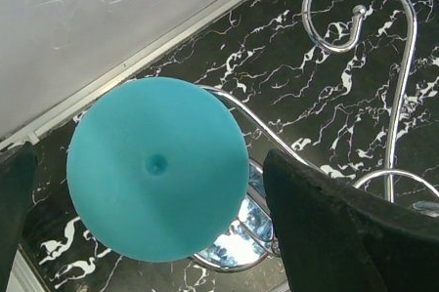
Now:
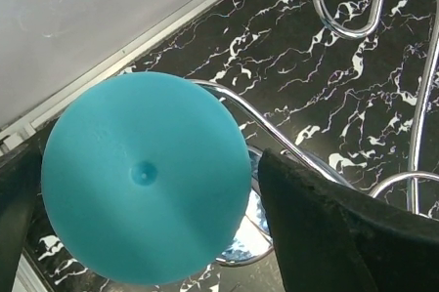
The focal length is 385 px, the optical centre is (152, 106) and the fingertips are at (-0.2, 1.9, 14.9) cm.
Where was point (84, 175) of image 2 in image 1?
[104, 165]
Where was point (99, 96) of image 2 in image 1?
[115, 96]
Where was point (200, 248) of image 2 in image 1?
[205, 230]
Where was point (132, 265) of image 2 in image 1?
[146, 244]
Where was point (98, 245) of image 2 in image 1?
[117, 226]
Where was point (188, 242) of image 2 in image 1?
[193, 224]
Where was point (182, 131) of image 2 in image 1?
[190, 128]
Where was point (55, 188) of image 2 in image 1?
[80, 178]
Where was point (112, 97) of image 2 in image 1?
[129, 99]
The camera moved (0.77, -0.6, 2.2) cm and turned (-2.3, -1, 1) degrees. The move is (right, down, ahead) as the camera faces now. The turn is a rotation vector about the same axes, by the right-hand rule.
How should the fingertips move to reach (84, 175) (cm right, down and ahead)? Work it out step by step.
In image 1: (104, 165)
Lens distortion: small
Without the rotation = (104, 165) rotated by (2.3, 1, -1) degrees = (112, 150)
Shift in x = 112 - 84 = 28 px
Pixels from centre = 112 - 152 = -40 px
Depth = (focal length × move right - pixels from centre × move ahead) / shift = (385 × 0.77 - (-40) × 2.2) / 28 = (296.45 - (-88)) / 28 = 384.45 / 28 = 13.7 cm
Right of the camera = (x - centre x) × depth / focal length = (84 - 152) × 13.7 / 385 = -2.4 cm
Down from the camera = (y - centre y) × depth / focal length = (175 - 106) × 13.7 / 385 = 2.5 cm
Offset = (right, down, depth) - fingertips = (-2.4, 2.5, 13.7) - (-0.2, 1.9, 14.9) = (-2.2, 0.6, -1.2) cm
If I closed now, would that point be between the fingertips? maybe
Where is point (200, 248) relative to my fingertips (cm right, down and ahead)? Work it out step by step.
In image 1: (205, 230)
Lens distortion: small
Without the rotation = (205, 230) rotated by (2.3, 1, -1) degrees = (213, 212)
Shift in y = 212 - 248 = -36 px
Pixels from centre = 212 - 106 = 106 px
Depth = (focal length × move down - pixels from centre × move ahead) / shift = (385 × (-0.6) - 106 × 2.2) / (-36) = (-231 - 233.2) / (-36) = -464.2 / (-36) = 12.9 cm
Right of the camera = (x - centre x) × depth / focal length = (200 - 152) × 12.9 / 385 = 1.6 cm
Down from the camera = (y - centre y) × depth / focal length = (248 - 106) × 12.9 / 385 = 4.8 cm
Offset = (right, down, depth) - fingertips = (1.6, 4.8, 12.9) - (-0.2, 1.9, 14.9) = (1.8, 2.9, -2.0) cm
If I closed now, would that point be between the fingertips? maybe
